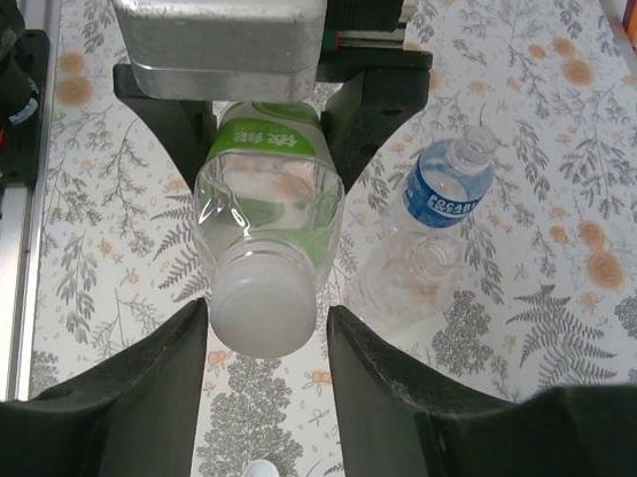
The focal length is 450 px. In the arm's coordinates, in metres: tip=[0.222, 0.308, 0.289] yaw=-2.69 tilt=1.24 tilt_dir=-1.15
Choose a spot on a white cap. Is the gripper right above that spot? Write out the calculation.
White cap: pixel (263, 298)
Where the gripper would land: (266, 314)
Offset right in the image ≈ -0.002 m
Offset up in the image ≈ 0.000 m
Image right, in the arm's axes = (cos(yaw), sin(yaw)) = (cos(-2.69), sin(-2.69)) = (-0.900, -0.436)
Image up, in the arm's axes = (-sin(yaw), cos(yaw)) = (0.436, -0.900)
Move = offset right · image right + offset up · image up = -0.002 · (-0.900, -0.436) + 0.000 · (0.436, -0.900) = (0.002, 0.001) m
Target = tip + move = (0.222, 0.308) + (0.002, 0.001) = (0.224, 0.309) m
Length of the move = √(0.002² + 0.001²) = 0.002 m
Lined up (within 0.02 m)? 0.002 < 0.02, so yes
